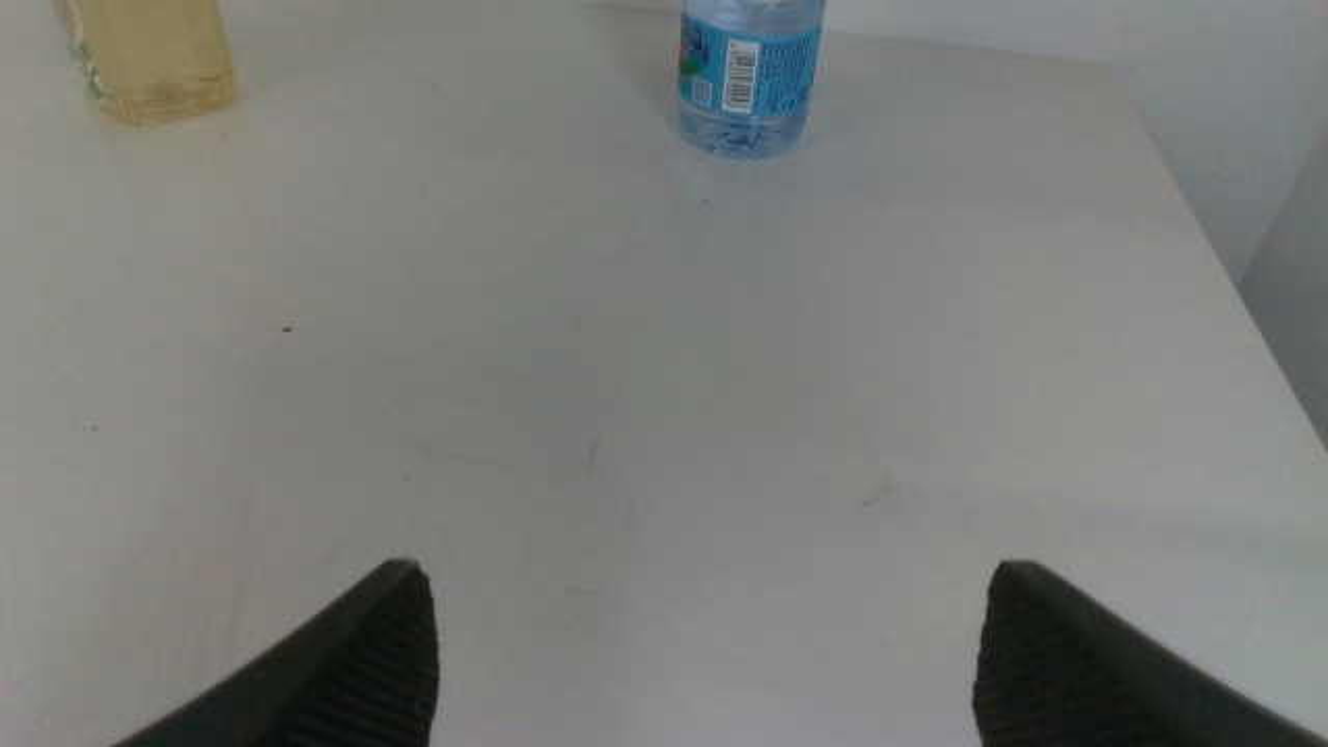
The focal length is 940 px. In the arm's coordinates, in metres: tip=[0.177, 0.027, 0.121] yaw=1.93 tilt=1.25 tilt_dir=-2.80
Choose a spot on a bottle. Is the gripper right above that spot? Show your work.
Bottle: pixel (750, 44)
Spot straight below the gripper: below the picture
Offset right in the picture ~ 0.032 m
Offset up in the picture ~ 0.360 m
Picture right, in the arm's axes = (cos(yaw), sin(yaw)) = (cos(1.93), sin(1.93)) = (-0.352, 0.936)
Picture up, in the arm's axes = (-sin(yaw), cos(yaw)) = (-0.936, -0.352)
Move = offset right * picture right + offset up * picture up = 0.032 * (-0.352, 0.936) + 0.360 * (-0.936, -0.352) = (-0.348, -0.097) m
Target = tip + move = (0.177, 0.027) + (-0.348, -0.097) = (-0.171, -0.070) m
Length of the move = sqrt((-0.348)**2 + (-0.097)**2) = 0.361 m
Lined up (within 0.02 m)? 0.361 >= 0.02, so no
